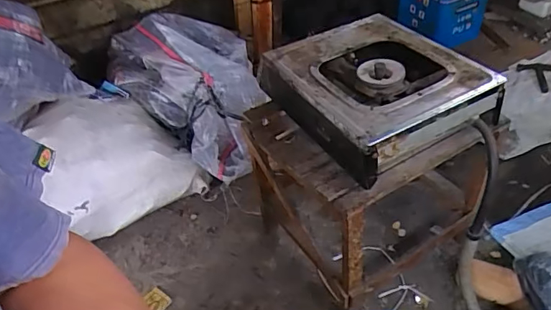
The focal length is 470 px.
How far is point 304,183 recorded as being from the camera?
0.804 m

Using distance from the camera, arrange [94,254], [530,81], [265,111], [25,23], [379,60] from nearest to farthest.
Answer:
[94,254] < [379,60] < [265,111] < [25,23] < [530,81]

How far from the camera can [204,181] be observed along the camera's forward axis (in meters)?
1.245

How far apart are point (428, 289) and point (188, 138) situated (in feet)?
2.300

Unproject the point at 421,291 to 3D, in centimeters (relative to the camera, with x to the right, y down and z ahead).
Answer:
(31.6, 29.3, 101.1)

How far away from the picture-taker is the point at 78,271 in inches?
15.19

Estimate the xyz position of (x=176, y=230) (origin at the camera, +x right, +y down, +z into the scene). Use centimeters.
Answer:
(-25.1, 19.1, 120.6)

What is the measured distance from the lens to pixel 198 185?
48.85 inches

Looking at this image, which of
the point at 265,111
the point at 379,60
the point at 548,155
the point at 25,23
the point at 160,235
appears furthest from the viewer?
the point at 548,155

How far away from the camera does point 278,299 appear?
3.360 feet

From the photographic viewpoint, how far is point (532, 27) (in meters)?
1.798

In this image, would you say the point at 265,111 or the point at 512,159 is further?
the point at 512,159

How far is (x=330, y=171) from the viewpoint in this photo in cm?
80.1

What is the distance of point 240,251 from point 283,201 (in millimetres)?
262

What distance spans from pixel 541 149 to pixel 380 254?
2.046ft

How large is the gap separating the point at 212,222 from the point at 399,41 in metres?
0.645

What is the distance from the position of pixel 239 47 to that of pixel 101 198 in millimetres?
555

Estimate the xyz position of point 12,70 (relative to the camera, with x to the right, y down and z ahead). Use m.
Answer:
(-0.559, -0.179, 1.027)

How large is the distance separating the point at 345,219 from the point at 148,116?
738 mm

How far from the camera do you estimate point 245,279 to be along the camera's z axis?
1.072m

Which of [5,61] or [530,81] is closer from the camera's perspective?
[5,61]

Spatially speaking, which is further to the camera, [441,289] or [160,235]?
[160,235]

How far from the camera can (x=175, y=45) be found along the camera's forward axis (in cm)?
123.3
